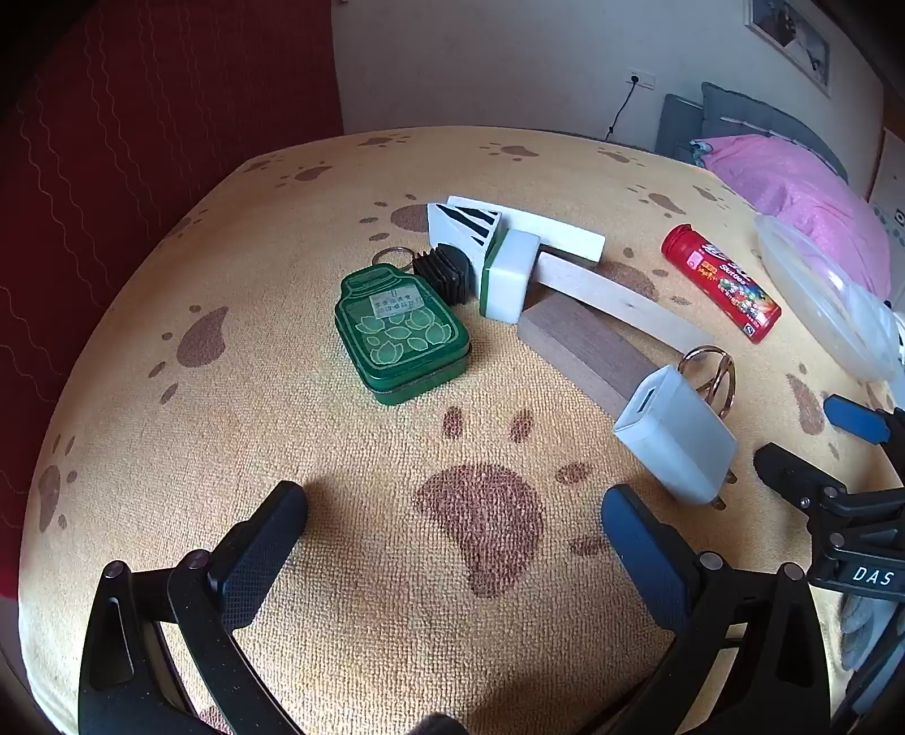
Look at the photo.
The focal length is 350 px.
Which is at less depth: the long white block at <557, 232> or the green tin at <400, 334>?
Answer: green tin
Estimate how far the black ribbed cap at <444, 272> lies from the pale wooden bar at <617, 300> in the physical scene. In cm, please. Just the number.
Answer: 7.7
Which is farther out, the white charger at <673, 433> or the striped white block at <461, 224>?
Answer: striped white block
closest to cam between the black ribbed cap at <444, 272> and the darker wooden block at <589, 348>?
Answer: darker wooden block
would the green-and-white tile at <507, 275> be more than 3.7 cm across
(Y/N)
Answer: N.
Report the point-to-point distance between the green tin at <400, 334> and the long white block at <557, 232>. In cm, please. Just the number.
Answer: 10.1
